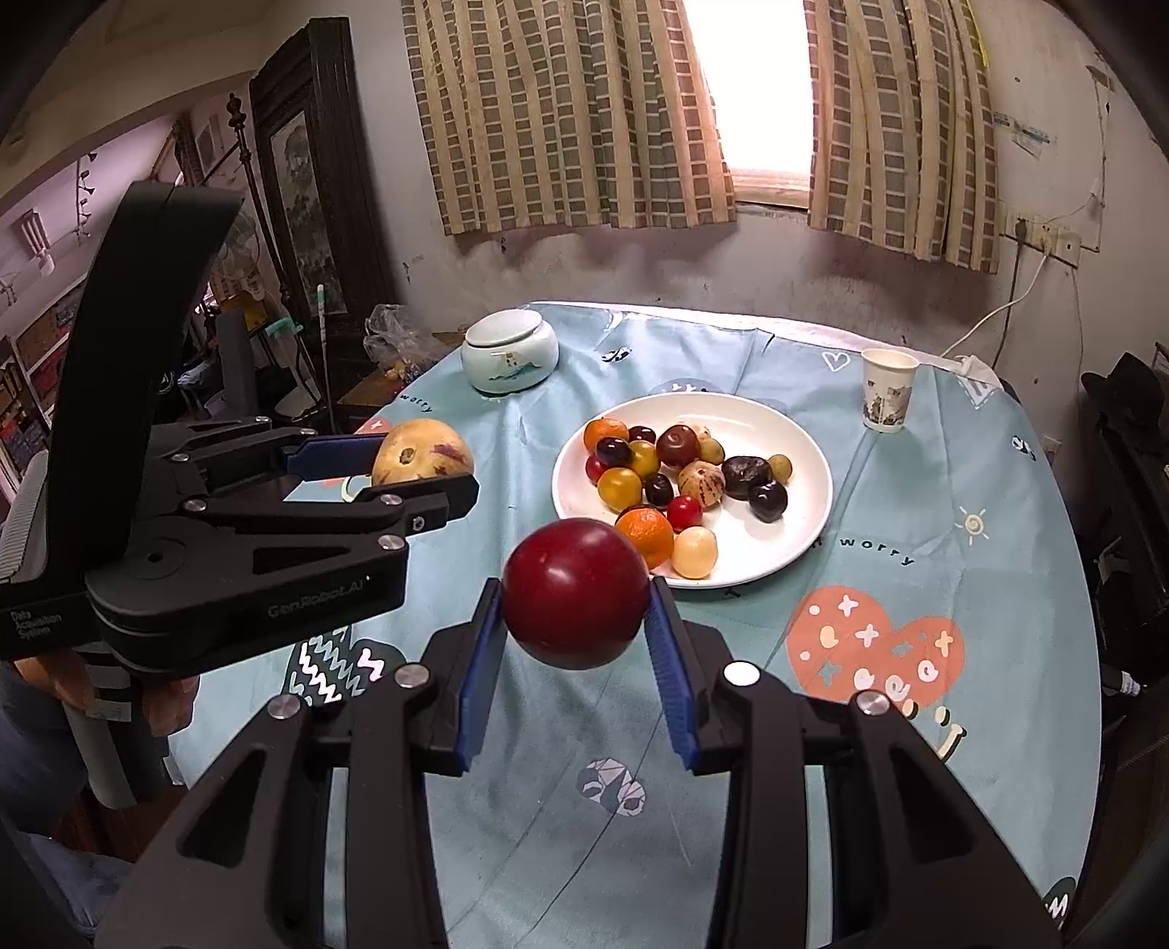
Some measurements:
* **farther of the plate at <802, 452> and the dark red round fruit at <576, 592>:** the plate
* **estimated width of the dark red round fruit at <576, 592>:** 3.6 centimeters
